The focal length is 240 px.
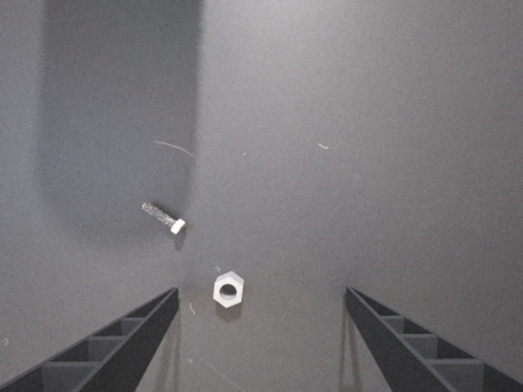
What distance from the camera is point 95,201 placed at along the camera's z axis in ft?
0.372

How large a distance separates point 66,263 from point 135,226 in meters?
0.040

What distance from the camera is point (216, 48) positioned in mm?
107

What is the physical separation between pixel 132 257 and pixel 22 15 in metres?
0.123

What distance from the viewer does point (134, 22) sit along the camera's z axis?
4.22 inches

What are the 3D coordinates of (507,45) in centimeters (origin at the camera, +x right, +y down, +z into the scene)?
(11.0, -6.7, 10.5)

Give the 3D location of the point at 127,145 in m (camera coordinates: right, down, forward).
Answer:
(-0.063, -0.024, 0.111)

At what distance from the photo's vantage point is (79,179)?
0.113 metres

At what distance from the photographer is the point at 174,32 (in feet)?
0.352

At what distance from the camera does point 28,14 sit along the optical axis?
108mm

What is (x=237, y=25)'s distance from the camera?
0.350 feet

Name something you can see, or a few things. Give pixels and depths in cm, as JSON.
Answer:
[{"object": "nut", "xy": [227, 296], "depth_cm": 11.2}, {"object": "bolt", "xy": [164, 218], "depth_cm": 10.9}]

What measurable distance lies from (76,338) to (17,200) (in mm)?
74

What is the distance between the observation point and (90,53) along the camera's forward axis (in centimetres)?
10.9

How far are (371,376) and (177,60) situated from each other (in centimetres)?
17.8
